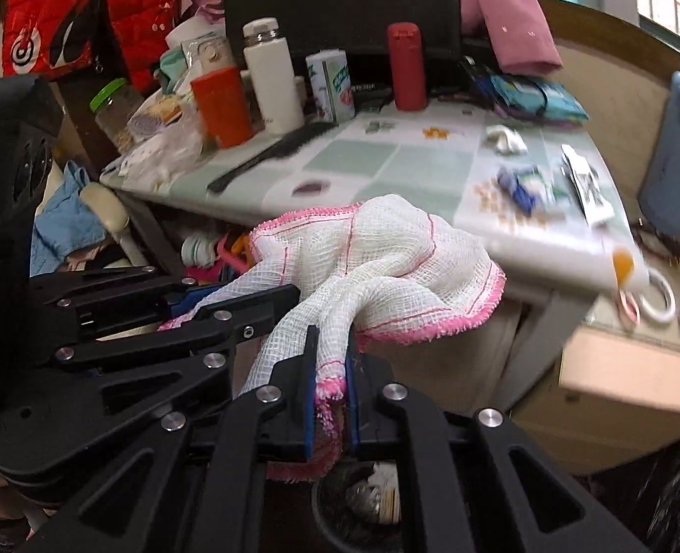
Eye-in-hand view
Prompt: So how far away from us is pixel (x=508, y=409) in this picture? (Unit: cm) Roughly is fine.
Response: about 44 cm

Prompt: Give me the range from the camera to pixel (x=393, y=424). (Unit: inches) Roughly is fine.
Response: about 3 in

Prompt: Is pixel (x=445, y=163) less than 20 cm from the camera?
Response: no

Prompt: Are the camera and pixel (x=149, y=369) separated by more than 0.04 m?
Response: yes

